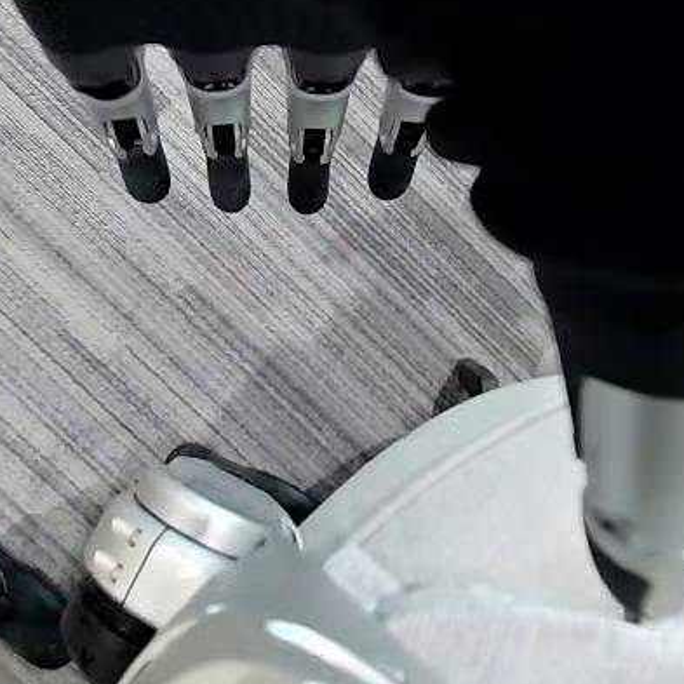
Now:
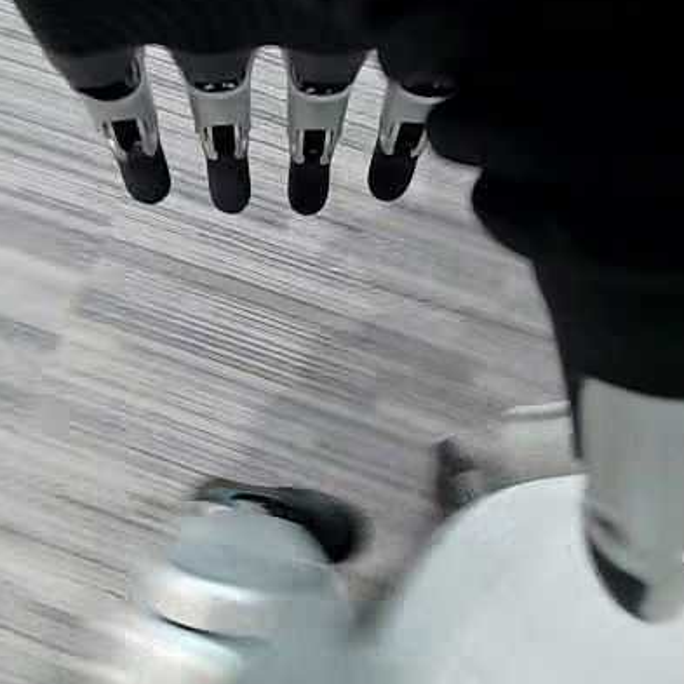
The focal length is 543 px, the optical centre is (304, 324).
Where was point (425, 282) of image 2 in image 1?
hidden
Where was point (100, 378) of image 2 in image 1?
hidden
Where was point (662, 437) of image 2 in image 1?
on the gripper
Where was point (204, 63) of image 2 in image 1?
on the gripper
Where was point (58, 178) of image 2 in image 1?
out of view
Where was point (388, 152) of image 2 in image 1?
on the gripper
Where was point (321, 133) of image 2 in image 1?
on the gripper
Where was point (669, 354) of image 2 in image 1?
on the gripper
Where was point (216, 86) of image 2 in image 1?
on the gripper
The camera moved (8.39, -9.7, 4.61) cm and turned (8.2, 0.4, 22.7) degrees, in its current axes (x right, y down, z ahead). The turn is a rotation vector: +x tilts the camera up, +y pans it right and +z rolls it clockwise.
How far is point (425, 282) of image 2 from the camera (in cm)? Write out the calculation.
Same point in image 1: hidden, so can't triangulate
Depth by eye ≈ 56.9 cm
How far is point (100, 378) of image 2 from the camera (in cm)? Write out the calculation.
Same point in image 1: hidden, so can't triangulate
Depth by eye ≈ 54.3 cm
